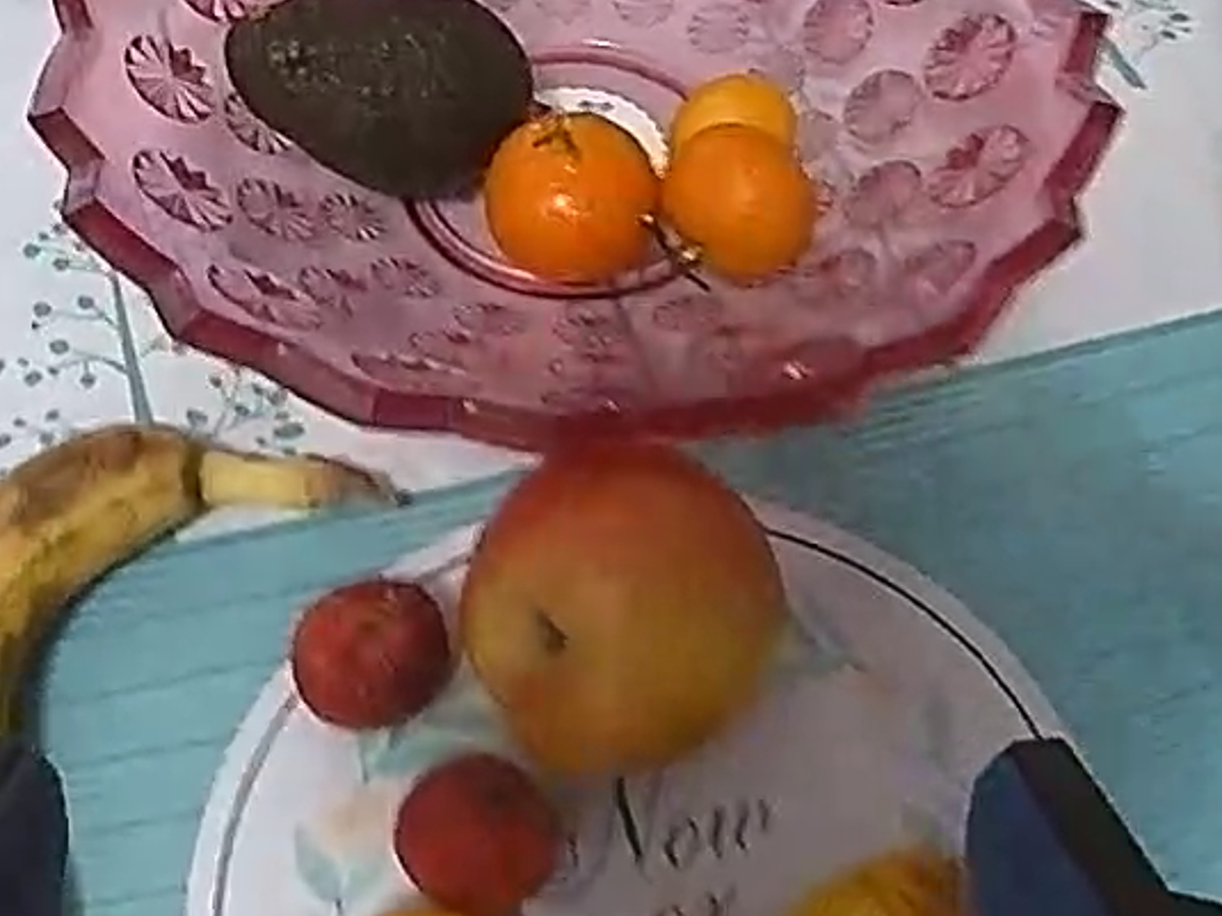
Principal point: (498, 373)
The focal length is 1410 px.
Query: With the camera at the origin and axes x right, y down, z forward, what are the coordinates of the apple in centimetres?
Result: (2.4, 4.1, 26.5)
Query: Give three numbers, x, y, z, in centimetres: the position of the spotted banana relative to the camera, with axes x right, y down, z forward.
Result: (-11.0, 4.3, 30.1)
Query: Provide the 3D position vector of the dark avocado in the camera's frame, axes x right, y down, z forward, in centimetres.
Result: (-3.1, -7.9, 34.9)
